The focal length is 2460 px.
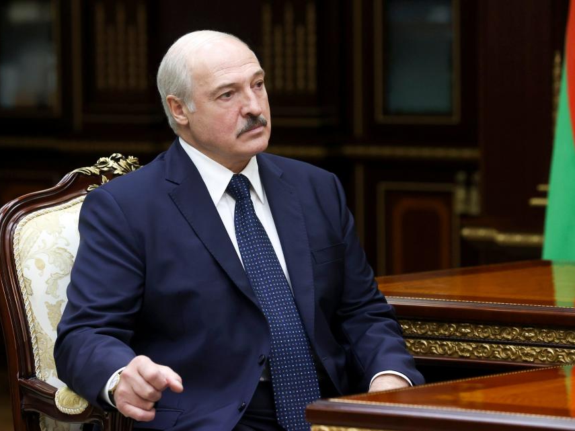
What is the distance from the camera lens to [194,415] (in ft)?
14.4

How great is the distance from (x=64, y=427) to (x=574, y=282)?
49.9 inches

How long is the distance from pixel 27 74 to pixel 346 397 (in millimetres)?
10026

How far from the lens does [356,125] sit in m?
12.1

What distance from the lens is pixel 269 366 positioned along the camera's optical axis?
14.8 ft

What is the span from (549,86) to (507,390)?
506cm

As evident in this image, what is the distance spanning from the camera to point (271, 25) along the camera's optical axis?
1177cm

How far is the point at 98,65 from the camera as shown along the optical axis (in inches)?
496

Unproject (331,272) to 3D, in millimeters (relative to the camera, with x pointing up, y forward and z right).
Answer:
(-111, 4774, 85)

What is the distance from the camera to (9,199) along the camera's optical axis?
1319 cm

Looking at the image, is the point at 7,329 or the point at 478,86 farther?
the point at 478,86

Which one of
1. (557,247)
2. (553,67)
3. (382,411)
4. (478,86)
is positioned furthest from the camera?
(478,86)

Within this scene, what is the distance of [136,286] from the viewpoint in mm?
4453

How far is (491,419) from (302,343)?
132 cm

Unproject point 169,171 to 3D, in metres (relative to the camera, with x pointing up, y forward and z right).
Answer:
(0.09, 4.74, -0.23)

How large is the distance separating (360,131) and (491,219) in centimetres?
313

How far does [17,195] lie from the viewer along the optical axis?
13256 millimetres

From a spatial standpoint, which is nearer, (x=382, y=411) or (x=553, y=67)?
(x=382, y=411)

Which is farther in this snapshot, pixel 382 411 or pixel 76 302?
pixel 76 302

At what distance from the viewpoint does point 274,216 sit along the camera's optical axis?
4.78 meters

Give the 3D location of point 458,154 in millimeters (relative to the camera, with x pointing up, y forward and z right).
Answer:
(285, 11454, 798)

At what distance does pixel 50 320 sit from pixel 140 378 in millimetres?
973

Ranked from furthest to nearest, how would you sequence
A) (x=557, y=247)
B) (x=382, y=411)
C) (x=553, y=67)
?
(x=553, y=67) → (x=557, y=247) → (x=382, y=411)
